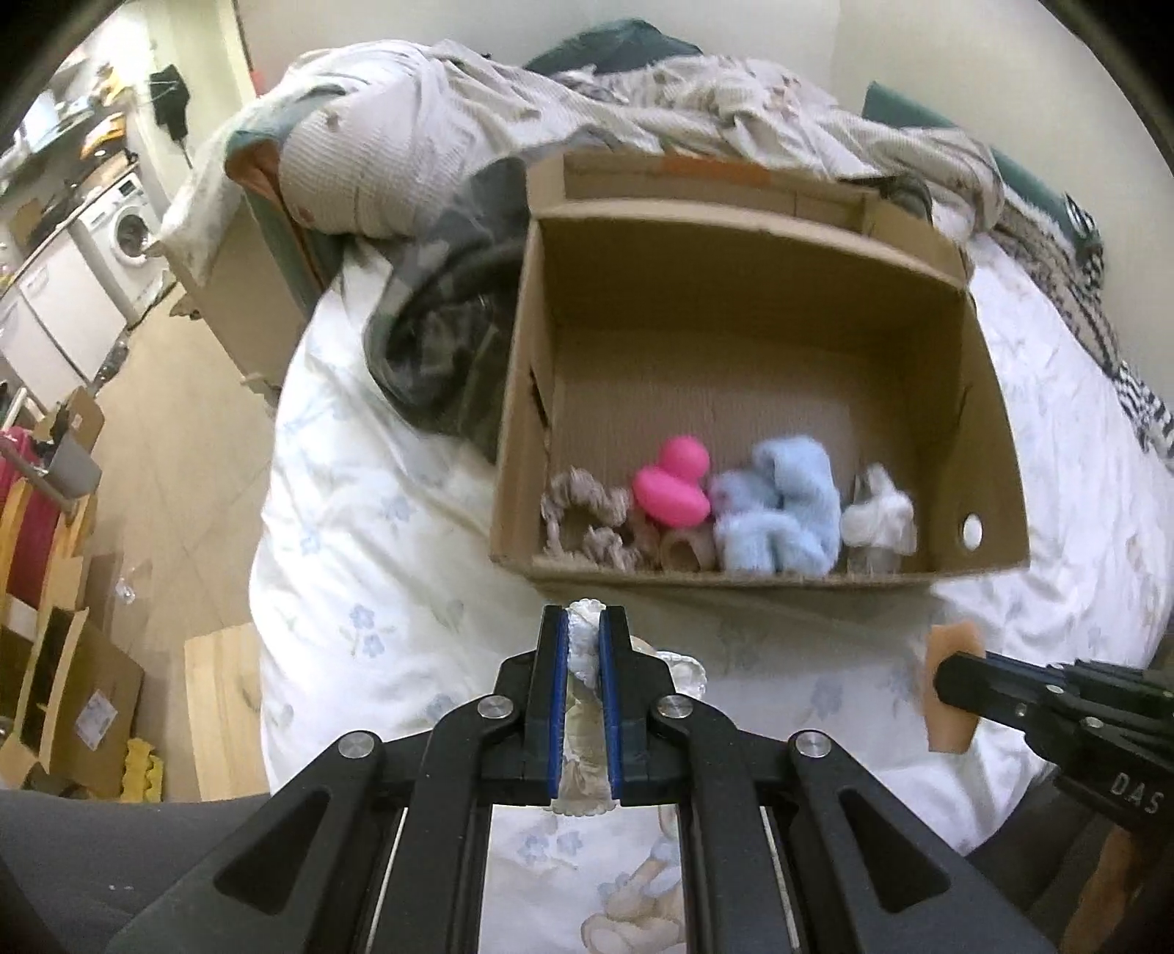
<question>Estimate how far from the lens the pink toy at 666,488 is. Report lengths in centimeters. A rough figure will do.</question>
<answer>roughly 24 cm</answer>
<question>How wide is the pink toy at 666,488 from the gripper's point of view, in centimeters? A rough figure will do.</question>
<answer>roughly 5 cm</answer>
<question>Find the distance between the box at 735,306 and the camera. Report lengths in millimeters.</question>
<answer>roughly 267 mm</answer>
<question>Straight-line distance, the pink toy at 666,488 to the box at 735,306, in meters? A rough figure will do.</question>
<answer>roughly 0.14 m</answer>
